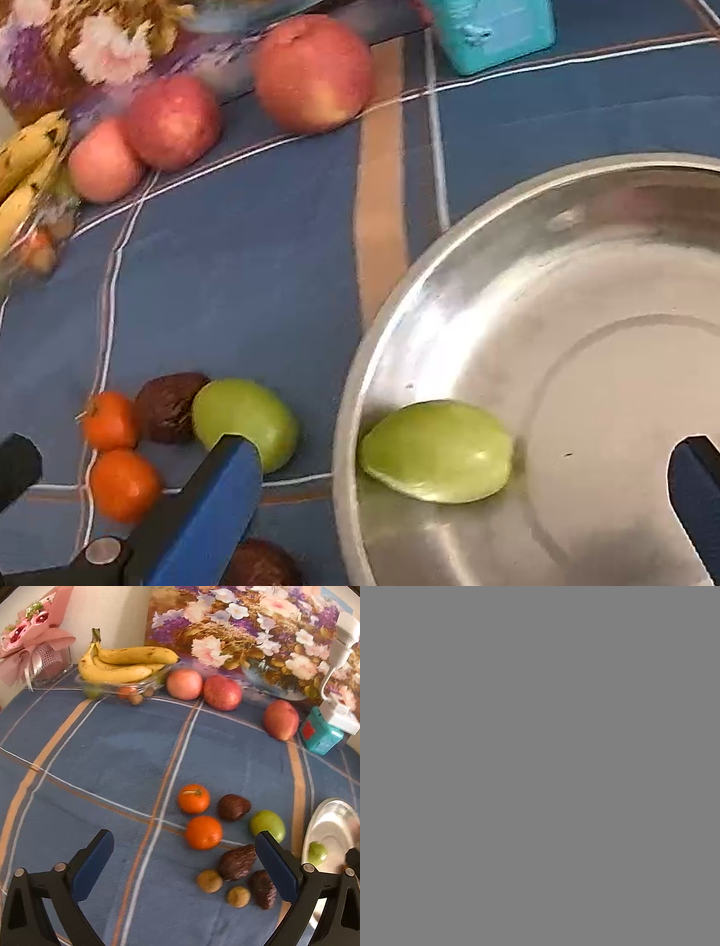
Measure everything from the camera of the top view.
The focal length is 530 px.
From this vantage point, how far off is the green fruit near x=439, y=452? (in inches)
Somewhere near 6.5 inches.
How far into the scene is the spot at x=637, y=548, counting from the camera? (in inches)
Estimated at 5.8 inches.
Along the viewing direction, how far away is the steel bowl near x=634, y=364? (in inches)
I'd estimate 7.1 inches.
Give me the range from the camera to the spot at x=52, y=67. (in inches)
15.1 inches.
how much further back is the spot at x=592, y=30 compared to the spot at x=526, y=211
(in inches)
The gap is 3.1 inches.
